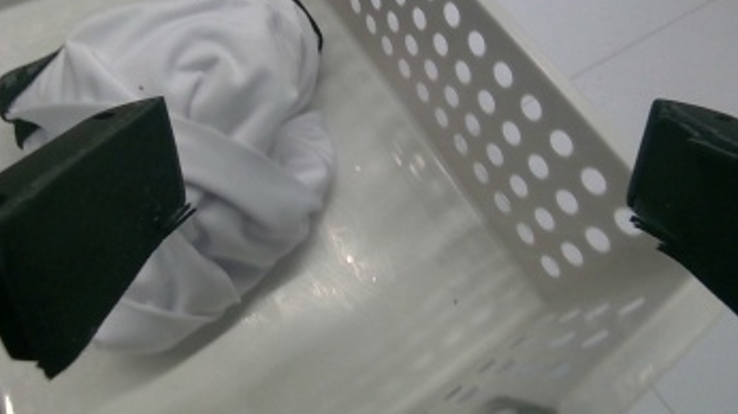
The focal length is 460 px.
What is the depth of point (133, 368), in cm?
16.7
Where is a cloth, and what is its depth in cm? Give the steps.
Pixel: (229, 105)
Edges: (136, 6), (247, 290)
Apparent size = sqrt((247 - 136)^2 + (290 - 6)^2) = 305 px
Real size ≈ 10.8 cm
Depth = focal length * real size / apparent size = 460 * 10.8 / 305 = 16.3 cm
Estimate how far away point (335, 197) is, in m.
0.205
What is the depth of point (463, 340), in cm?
18.2
